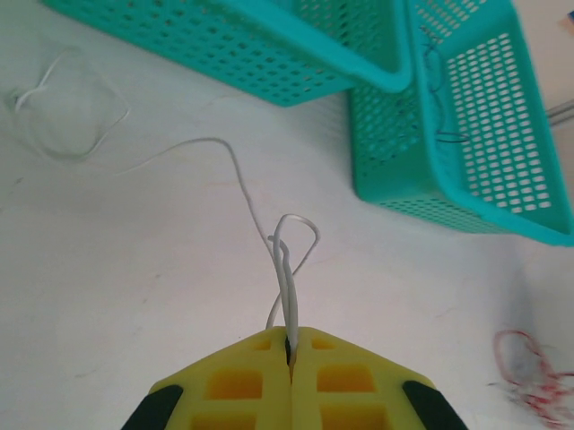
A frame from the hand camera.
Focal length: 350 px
1. Which one is less deep in the scene, the pale table seen at (x=161, y=296) or the surface at (x=184, y=113)? Use a full sentence.
Between the surface at (x=184, y=113) and the pale table seen at (x=161, y=296), the nearer to the camera turns out to be the pale table seen at (x=161, y=296).
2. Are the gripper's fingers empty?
No, they are pinching a white cord.
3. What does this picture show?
A yellow gripper holds a white cord above a pale surface, with teal perforated baskets, another pale cord and a blurry red tangle around it.
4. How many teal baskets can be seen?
Two teal baskets can be seen.
5. I need the actual distance from the pale table seen at (x=161, y=296) to the surface at (x=63, y=14), not the on-screen one. Answer in centimetres. Use a full sentence.
The real-world distance between the pale table seen at (x=161, y=296) and the surface at (x=63, y=14) is approximately 18.7 cm.
6. Out of the surface at (x=453, y=393) and the surface at (x=505, y=69), which one is the farther away? Use a full sentence.
Comparing the surface at (x=505, y=69) and the surface at (x=453, y=393), the more distant object is the surface at (x=505, y=69).
